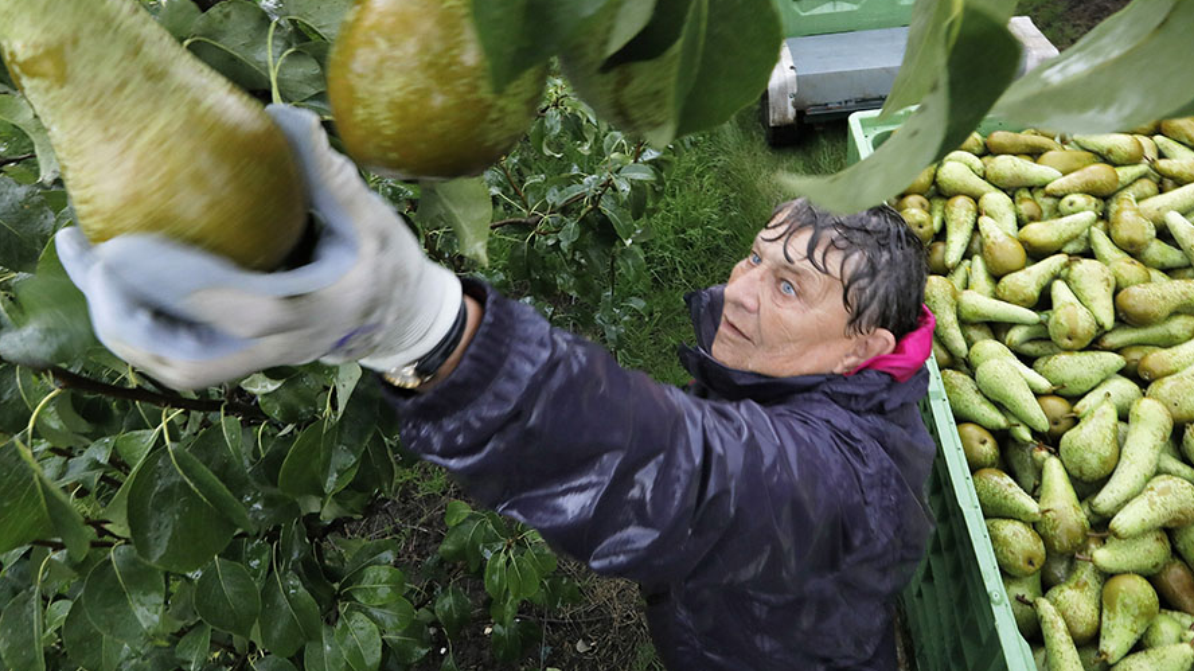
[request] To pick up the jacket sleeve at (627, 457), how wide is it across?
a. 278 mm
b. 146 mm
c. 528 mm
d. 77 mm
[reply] b
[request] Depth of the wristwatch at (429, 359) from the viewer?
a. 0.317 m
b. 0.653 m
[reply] b
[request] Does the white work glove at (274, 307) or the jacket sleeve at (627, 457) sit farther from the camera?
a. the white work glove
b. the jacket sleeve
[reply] b
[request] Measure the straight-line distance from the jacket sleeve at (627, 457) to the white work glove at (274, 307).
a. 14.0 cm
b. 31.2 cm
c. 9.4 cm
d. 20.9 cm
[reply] b
